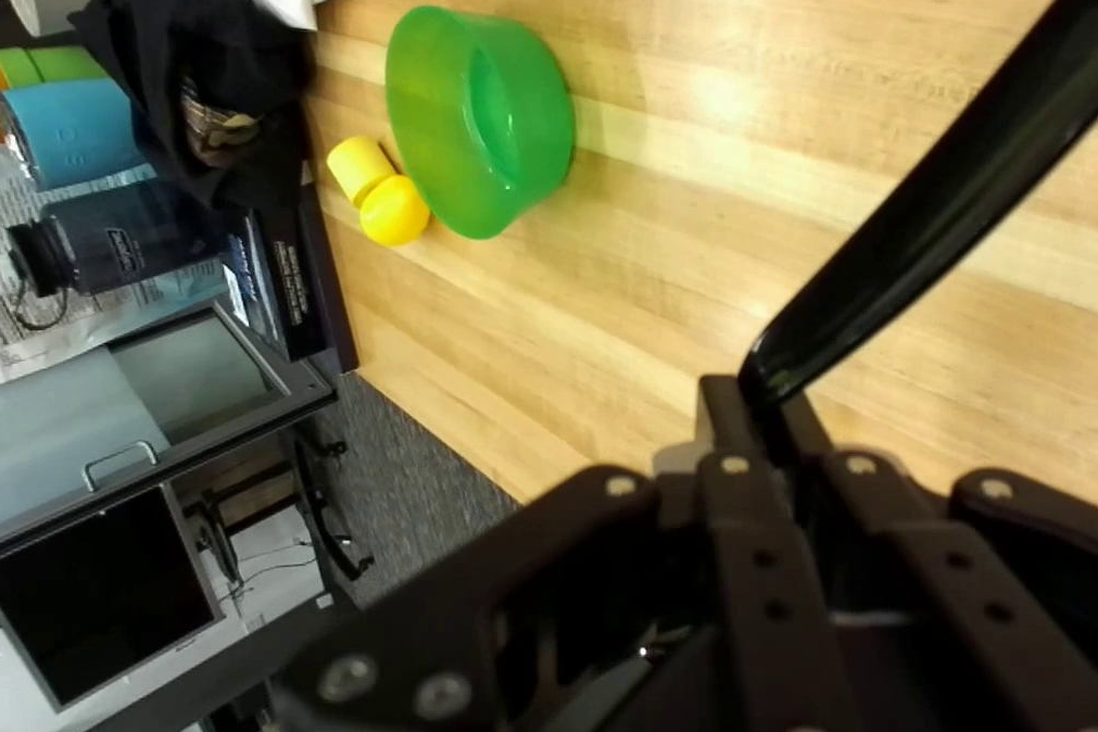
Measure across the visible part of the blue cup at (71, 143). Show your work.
Real span ≈ 8.2 cm
Edges: (56, 82), (81, 182)
Span in the image = √((81 - 56)² + (182 - 82)²) = 103 px
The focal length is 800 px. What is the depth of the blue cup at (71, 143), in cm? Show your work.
Depth = focal length · real span / span in the image = 800 · 8.2 / 103 = 63.7 cm
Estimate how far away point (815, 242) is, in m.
0.331
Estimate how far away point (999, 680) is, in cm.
7.5
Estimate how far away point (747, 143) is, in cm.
33.7
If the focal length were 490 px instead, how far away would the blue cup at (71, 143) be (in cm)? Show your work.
Depth = focal length · real span / span in the image = 490 · 8.2 / 103 = 39.0 cm
